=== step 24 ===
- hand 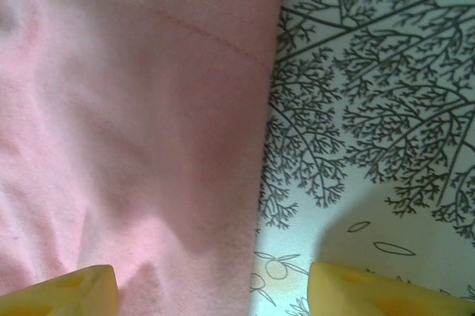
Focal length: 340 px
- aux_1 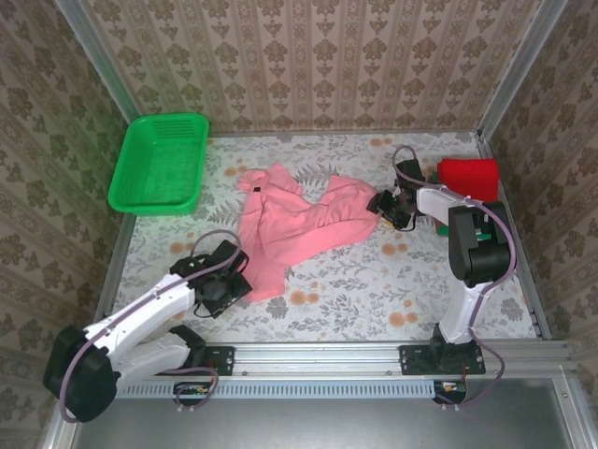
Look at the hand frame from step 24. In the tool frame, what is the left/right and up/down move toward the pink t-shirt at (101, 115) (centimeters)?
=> Left 3.4 cm and up 3.7 cm.
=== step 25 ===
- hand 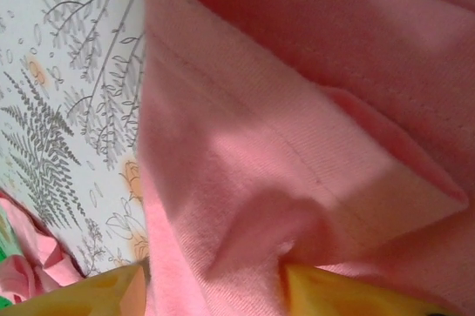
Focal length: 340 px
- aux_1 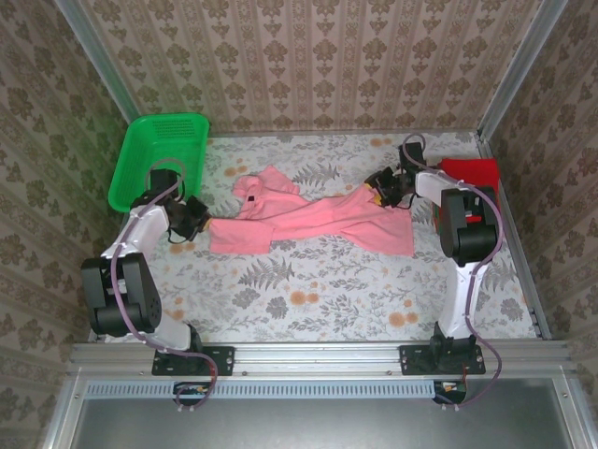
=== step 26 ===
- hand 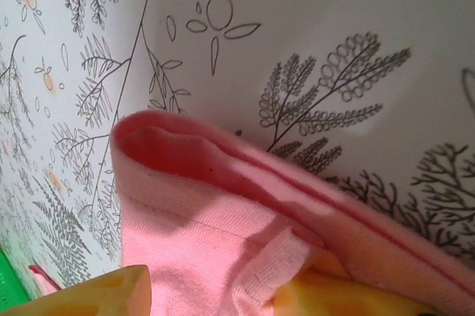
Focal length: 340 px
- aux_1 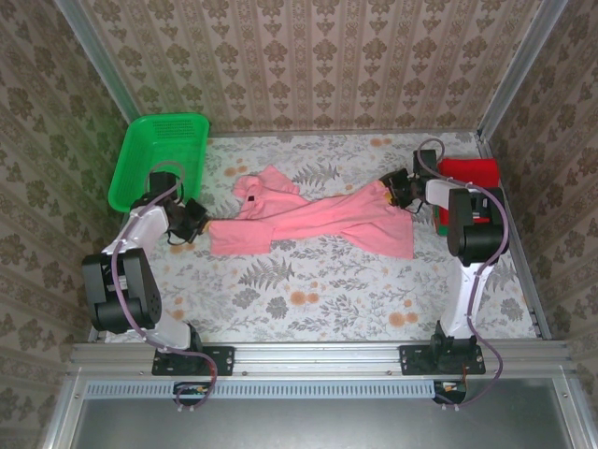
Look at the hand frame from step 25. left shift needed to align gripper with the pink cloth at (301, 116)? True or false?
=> False.
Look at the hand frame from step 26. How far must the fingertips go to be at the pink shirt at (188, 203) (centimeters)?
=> Around 2.2 cm.
